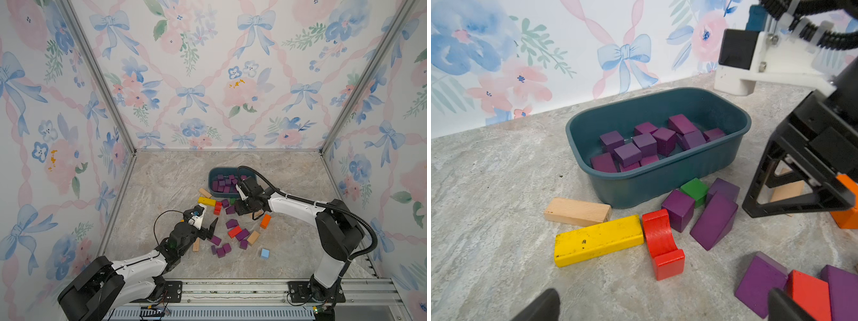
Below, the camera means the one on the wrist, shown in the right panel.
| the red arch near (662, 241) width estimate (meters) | 0.028 |
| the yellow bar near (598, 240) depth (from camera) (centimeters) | 22.4 |
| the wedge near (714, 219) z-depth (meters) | 0.234 |
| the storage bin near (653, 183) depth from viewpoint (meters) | 0.257 |
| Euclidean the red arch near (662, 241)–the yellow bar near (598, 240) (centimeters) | 6.7 |
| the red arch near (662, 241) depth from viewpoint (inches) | 8.8 |
